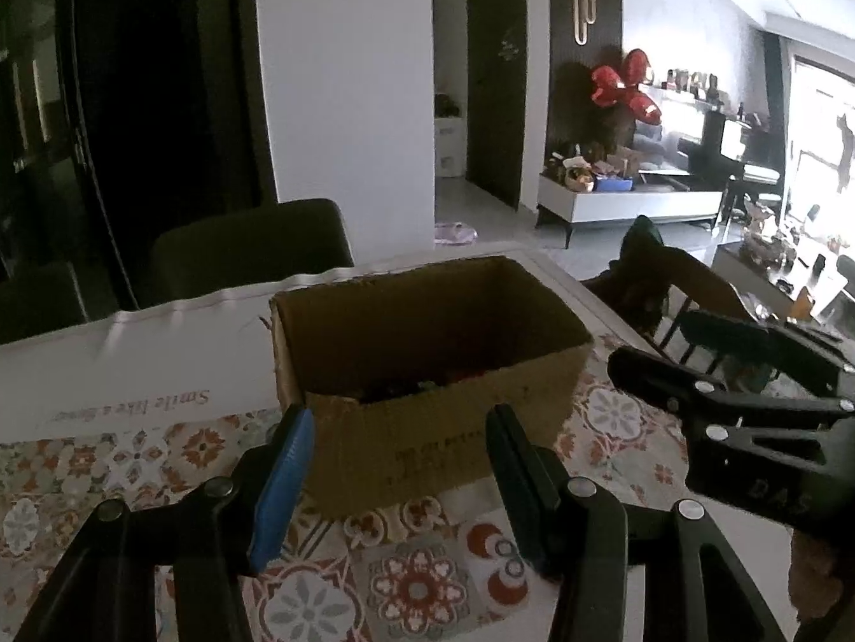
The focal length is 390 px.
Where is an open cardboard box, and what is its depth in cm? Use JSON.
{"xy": [443, 428], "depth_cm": 26.2}
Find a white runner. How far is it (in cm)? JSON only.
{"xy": [105, 365], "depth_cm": 47.5}
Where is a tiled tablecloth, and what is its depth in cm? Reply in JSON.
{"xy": [417, 581], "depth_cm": 26.1}
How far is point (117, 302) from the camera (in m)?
1.389
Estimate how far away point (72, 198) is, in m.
1.087
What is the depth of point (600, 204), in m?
2.147
